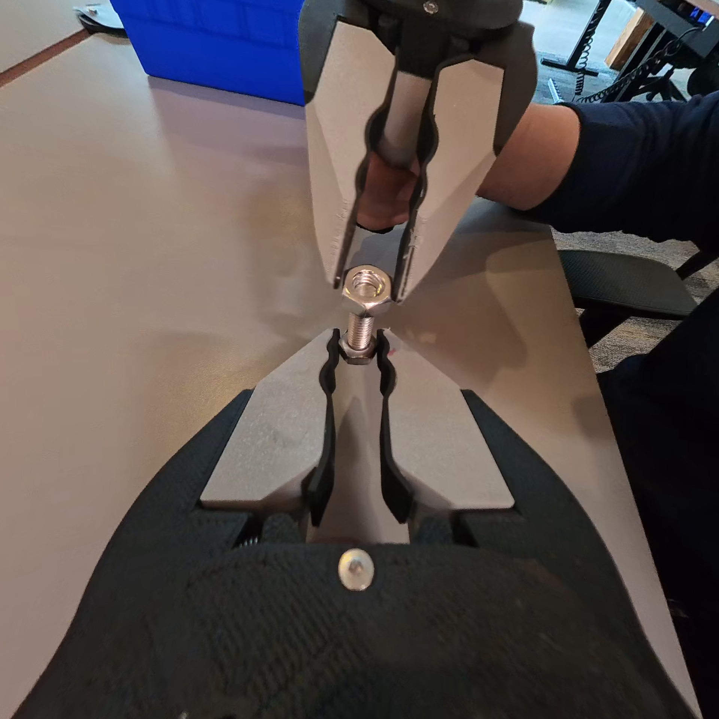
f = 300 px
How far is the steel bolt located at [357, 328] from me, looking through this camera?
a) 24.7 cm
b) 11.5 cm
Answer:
b
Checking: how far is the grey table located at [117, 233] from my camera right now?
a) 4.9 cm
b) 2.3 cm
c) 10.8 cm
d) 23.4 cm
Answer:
d
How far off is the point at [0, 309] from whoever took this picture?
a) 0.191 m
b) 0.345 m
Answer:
a
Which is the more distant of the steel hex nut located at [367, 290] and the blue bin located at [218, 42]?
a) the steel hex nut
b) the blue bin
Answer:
b
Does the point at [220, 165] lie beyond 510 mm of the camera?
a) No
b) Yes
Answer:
a
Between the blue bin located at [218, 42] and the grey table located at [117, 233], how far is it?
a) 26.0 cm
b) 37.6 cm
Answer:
a
